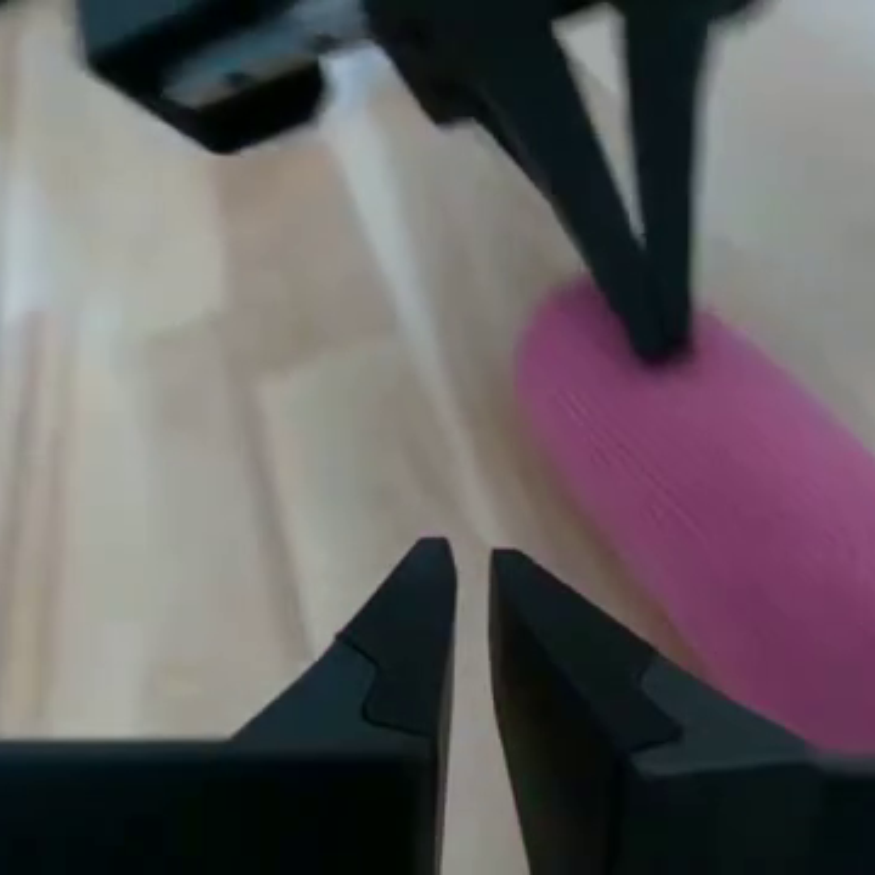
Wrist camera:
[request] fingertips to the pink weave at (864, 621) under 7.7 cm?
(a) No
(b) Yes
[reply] b
